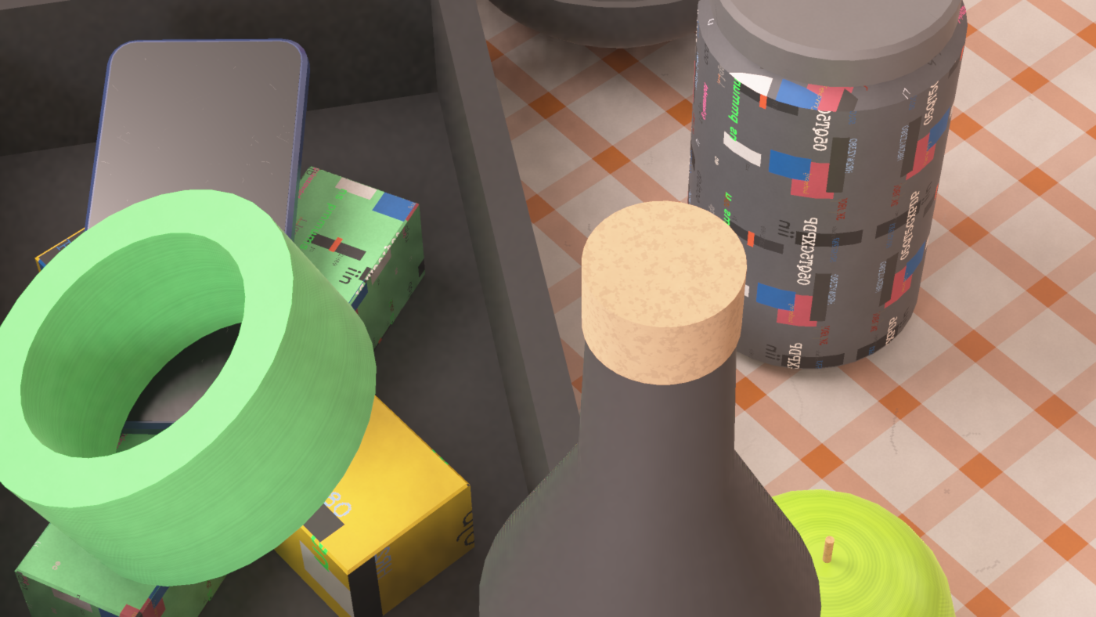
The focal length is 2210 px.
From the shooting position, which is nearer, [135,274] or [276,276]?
[276,276]

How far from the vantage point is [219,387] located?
0.605m

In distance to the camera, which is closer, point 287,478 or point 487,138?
point 287,478

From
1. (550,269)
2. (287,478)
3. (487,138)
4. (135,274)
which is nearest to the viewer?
(287,478)

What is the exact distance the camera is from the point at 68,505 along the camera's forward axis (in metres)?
0.606

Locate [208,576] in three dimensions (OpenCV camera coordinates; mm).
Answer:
(-97, 77, 632)

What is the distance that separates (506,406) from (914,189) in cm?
15.7

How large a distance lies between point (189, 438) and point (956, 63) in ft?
0.844

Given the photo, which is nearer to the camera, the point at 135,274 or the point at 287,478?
the point at 287,478

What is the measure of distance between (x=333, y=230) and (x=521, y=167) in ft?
0.330

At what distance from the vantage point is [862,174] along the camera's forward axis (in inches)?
26.74

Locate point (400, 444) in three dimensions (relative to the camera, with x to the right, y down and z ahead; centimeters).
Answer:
(-4.7, 4.3, 69.6)

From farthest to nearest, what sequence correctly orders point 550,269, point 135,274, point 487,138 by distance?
point 550,269 > point 487,138 > point 135,274

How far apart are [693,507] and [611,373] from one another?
0.043 m

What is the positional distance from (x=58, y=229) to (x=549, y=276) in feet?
0.591

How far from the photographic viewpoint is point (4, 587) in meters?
0.708

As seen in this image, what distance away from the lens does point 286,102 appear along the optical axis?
738 mm

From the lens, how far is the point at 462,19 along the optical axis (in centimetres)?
76.6

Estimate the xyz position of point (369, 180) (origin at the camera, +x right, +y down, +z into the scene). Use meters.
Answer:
(-0.066, -0.047, 0.816)

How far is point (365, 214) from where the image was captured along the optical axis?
0.754m

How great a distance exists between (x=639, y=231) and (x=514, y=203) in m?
0.308

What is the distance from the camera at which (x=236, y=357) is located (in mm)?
609

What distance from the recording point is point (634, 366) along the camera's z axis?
40.2cm
